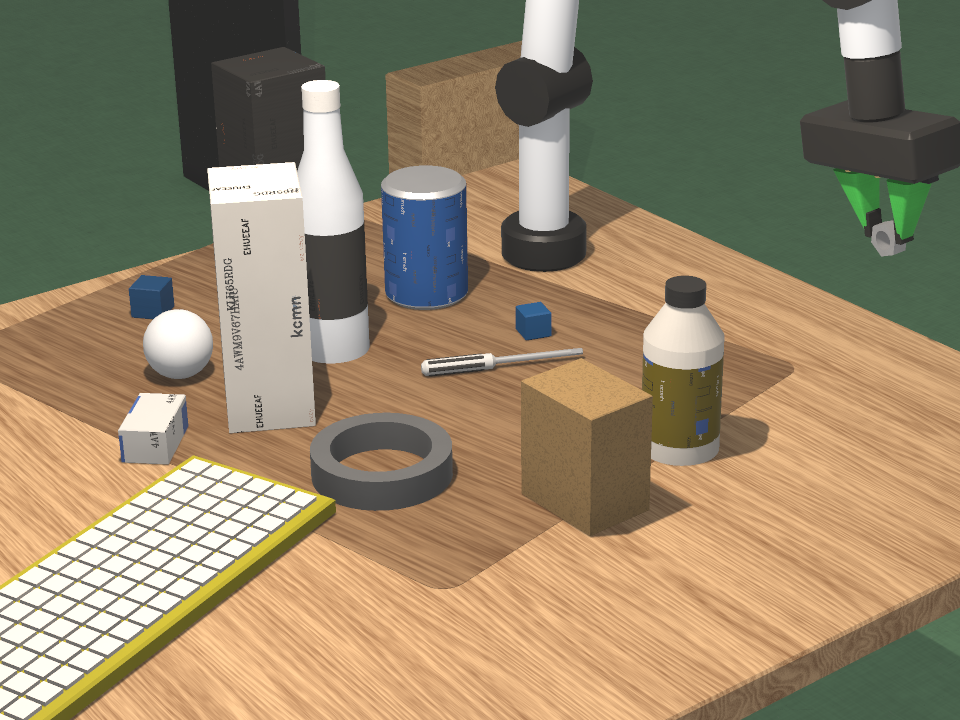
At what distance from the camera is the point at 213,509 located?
1384 millimetres

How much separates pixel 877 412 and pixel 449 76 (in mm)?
1907

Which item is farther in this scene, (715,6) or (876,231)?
(715,6)

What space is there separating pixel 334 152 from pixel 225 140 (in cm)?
18.6

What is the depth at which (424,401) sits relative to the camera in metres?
1.56

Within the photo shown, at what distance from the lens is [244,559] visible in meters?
1.33

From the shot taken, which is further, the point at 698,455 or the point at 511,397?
the point at 511,397

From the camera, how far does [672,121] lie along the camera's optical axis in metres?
4.24

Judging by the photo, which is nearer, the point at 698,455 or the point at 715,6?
the point at 698,455

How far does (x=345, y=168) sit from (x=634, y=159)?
2.52 meters

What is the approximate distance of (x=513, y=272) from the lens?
1.79 metres

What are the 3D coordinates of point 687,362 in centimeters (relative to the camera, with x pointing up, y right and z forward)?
(-0.2, 15.1, 142.6)

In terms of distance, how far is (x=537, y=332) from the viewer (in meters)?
1.66

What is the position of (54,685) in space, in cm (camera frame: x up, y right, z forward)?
(-20.0, -26.1, 119.8)

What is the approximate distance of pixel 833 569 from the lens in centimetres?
133.5

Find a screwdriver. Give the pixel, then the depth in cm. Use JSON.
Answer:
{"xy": [484, 361], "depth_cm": 160.3}

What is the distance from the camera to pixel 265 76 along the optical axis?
1.66 meters

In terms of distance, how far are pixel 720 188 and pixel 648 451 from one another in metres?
2.56
